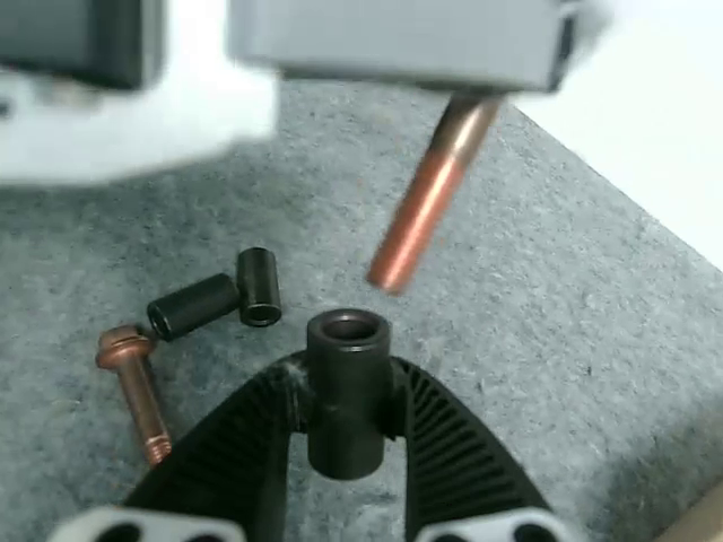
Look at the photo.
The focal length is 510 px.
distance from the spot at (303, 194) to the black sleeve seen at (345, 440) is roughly 200 mm
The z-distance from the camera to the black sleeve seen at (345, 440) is 114 mm.
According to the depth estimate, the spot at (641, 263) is 374 mm from the camera.
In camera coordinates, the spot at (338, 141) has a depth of 340 mm.
